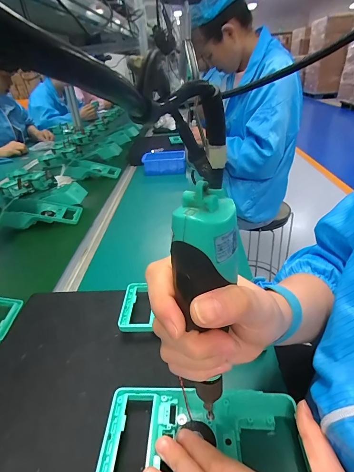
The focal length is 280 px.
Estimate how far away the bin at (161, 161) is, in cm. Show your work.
Edge pixels: (142, 164), (185, 162)
Actual size ≈ 14.8 cm
Size in pixels = sqrt((185 - 142)^2 + (164 - 162)^2) = 43 px
Distance = focal length * actual size / size in pixels = 280 * 14.8 / 43 = 96.4 cm
